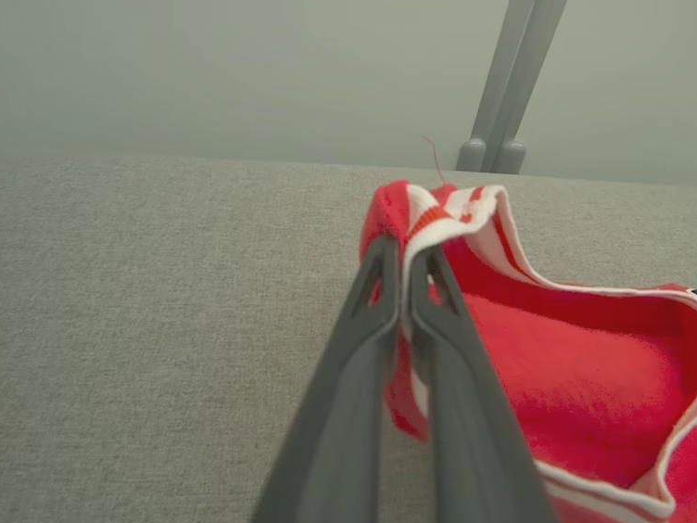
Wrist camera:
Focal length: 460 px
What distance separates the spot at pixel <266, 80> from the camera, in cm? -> about 58.7 centimetres
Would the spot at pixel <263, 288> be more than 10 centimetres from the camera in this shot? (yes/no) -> yes
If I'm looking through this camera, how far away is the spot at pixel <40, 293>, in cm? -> about 25.7 centimetres
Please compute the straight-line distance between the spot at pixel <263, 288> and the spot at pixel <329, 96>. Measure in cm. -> about 41.4 centimetres
